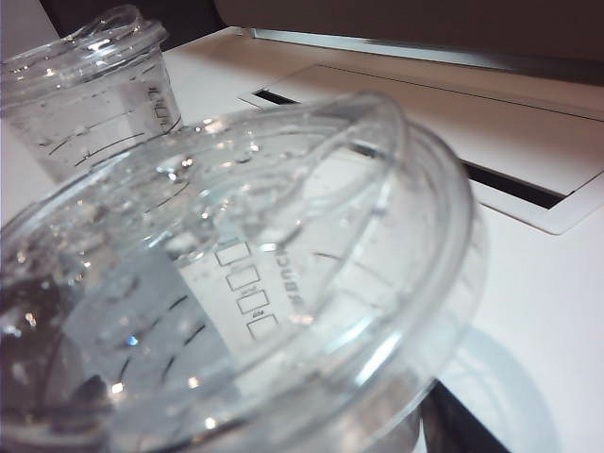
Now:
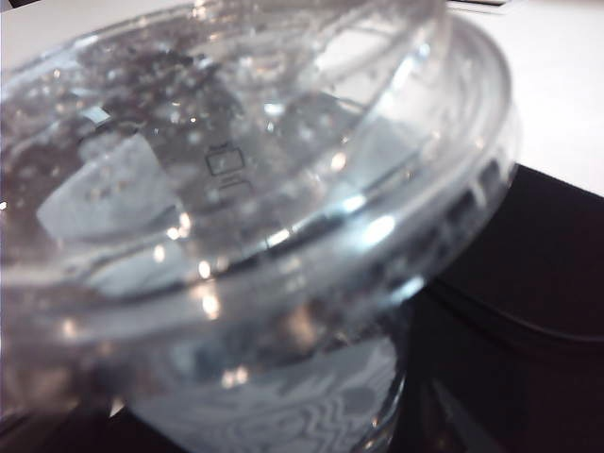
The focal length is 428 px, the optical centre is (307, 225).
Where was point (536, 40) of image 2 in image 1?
out of view
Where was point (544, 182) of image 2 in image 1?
out of view
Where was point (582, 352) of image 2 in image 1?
out of view
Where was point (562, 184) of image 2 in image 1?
out of view
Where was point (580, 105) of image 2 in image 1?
out of view
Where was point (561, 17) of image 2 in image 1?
out of view
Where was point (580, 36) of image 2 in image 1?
out of view
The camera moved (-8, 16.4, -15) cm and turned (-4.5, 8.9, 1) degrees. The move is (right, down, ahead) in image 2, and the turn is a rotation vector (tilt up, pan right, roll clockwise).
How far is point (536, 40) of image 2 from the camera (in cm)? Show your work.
Match in image 1: out of view, so can't triangulate
Depth by eye: about 31.5 cm
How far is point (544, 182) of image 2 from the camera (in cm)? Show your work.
Match in image 1: out of view, so can't triangulate
Depth by eye: about 19.3 cm
